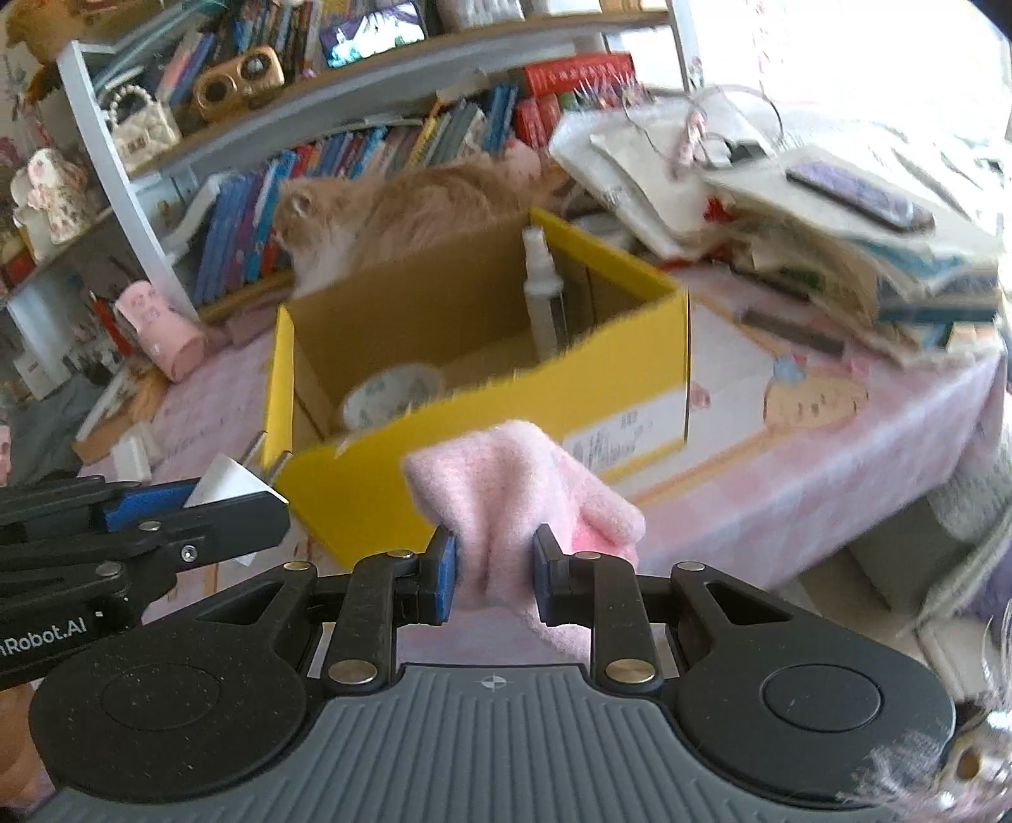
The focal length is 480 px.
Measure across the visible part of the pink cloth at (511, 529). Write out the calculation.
Physical size ≈ 6.2 cm
Endpoints: (469, 611), (556, 443)
Size in the image = √((556 - 469)² + (611 - 443)²) = 189 px
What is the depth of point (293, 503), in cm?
22.3
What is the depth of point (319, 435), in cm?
33.6
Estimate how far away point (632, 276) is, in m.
0.277
